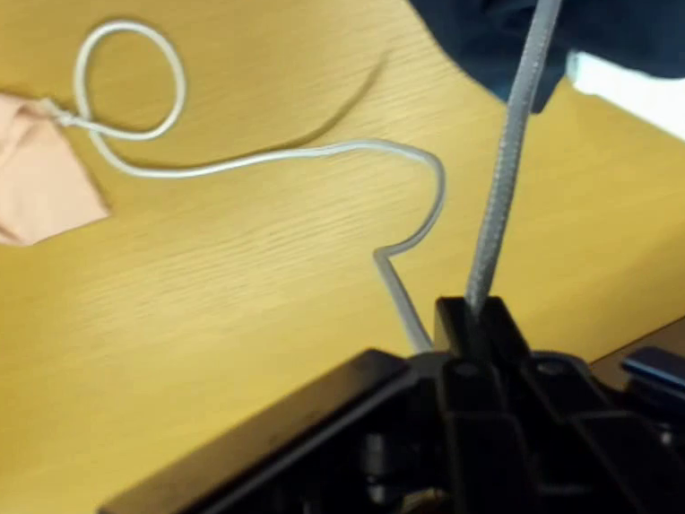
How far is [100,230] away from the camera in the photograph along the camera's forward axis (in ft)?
1.739

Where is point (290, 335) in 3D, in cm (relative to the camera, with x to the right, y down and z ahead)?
(-4.6, 7.0, 58.5)

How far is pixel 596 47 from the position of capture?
0.400 meters

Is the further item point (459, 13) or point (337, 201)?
point (337, 201)

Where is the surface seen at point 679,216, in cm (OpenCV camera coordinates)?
(28.5, -3.4, 55.0)

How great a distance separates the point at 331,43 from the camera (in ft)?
1.543

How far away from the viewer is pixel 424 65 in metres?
0.481

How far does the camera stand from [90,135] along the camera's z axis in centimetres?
49.1

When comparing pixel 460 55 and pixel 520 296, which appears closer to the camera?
pixel 460 55

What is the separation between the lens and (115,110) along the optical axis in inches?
19.10

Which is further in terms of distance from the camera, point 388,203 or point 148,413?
point 148,413

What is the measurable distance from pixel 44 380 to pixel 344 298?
0.925 ft

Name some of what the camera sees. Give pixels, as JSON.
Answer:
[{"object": "white cord", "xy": [508, 153]}]

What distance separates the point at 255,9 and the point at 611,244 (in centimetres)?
34.7

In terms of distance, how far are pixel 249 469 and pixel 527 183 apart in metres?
0.472

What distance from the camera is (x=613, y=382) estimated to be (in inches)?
22.90

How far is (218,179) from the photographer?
51.3 cm

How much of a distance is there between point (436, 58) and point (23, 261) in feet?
1.189
